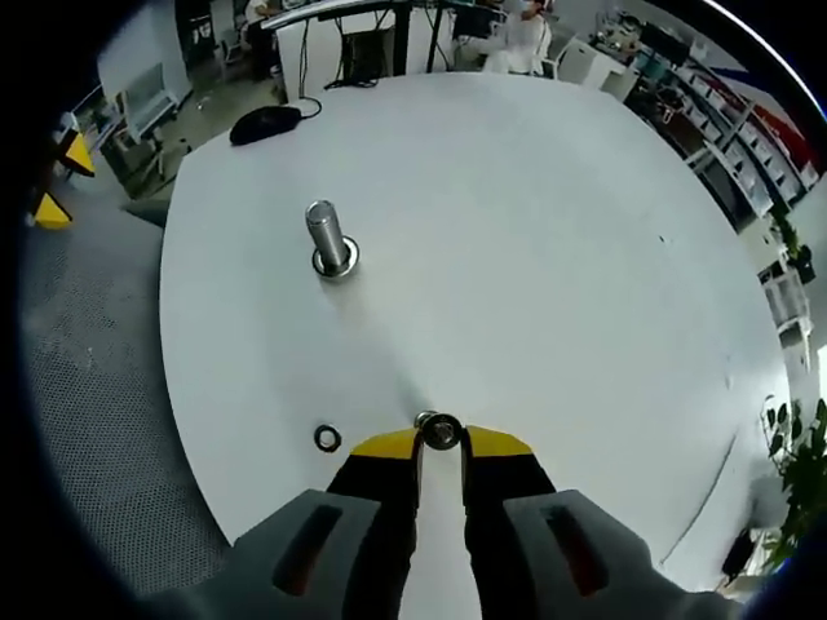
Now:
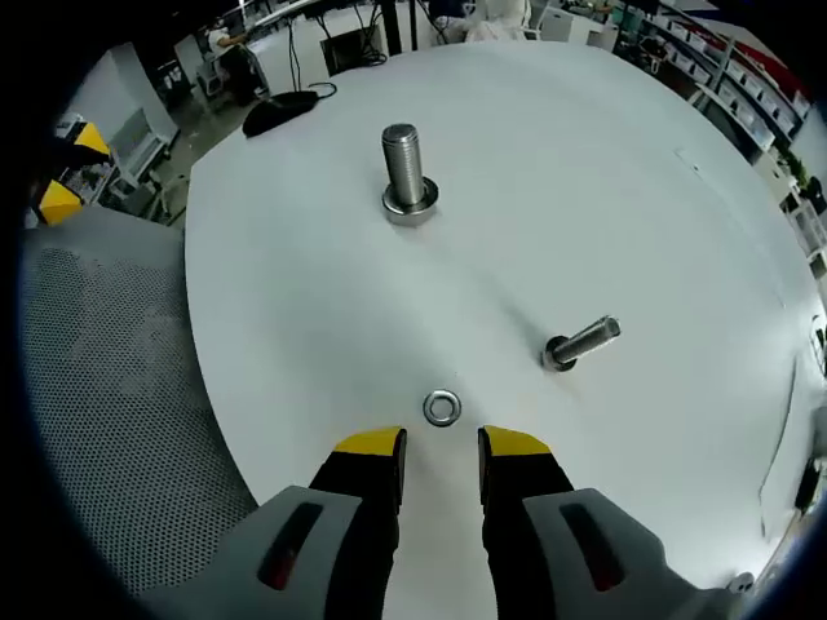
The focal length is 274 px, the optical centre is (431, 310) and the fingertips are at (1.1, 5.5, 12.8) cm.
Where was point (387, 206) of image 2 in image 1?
[315, 264]
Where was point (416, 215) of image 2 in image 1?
[337, 276]
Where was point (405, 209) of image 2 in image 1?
[329, 269]
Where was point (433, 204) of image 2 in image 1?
[352, 267]
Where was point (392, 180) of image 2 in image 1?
[317, 247]
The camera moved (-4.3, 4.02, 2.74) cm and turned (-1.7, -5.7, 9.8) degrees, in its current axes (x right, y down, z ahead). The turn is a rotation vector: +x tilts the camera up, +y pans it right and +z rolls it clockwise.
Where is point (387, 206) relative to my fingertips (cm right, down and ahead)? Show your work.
In image 1: (315, 264)
Lens distortion: small
With the camera's turn undone = (315, 264) rotated by (1.7, 5.7, -9.8) degrees = (339, 275)
Parallax in y = 275 - 206 = 69 px
Pixels from centre = 275 - 310 = -35 px
Depth = (focal length * move down - pixels from centre * move ahead) / parallax = (274 * 4.02 - (-35) * 2.74) / 69 = (1101.48 - (-95.9)) / 69 = 1197.38 / 69 = 17.4 cm
Right of the camera ≈ -3.0 cm
Down from the camera ≈ -7.1 cm
From the fingertips = (right, down, depth) - fingertips = (-3.0, -7.1, 17.4) - (1.1, 5.5, 12.8) = (-4.1, -12.6, 4.6) cm
Would closing now pinch that exact spot? no
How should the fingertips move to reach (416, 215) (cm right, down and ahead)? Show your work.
In image 1: (337, 276)
Lens distortion: small
With the camera's turn undone = (337, 276) rotated by (1.7, 5.7, -9.8) degrees = (361, 283)
Parallax in y = 283 - 215 = 68 px
Pixels from centre = 283 - 310 = -27 px
Depth = (focal length * move down - pixels from centre * move ahead) / parallax = (274 * 4.02 - (-27) * 2.74) / 68 = (1101.48 - (-73.98)) / 68 = 1175.46 / 68 = 17.3 cm
Right of the camera ≈ -1.0 cm
Down from the camera ≈ -6.3 cm
From the fingertips = (right, down, depth) - fingertips = (-1.0, -6.3, 17.3) - (1.1, 5.5, 12.8) = (-2.1, -11.8, 4.5) cm
Would closing now pinch that exact spot? no
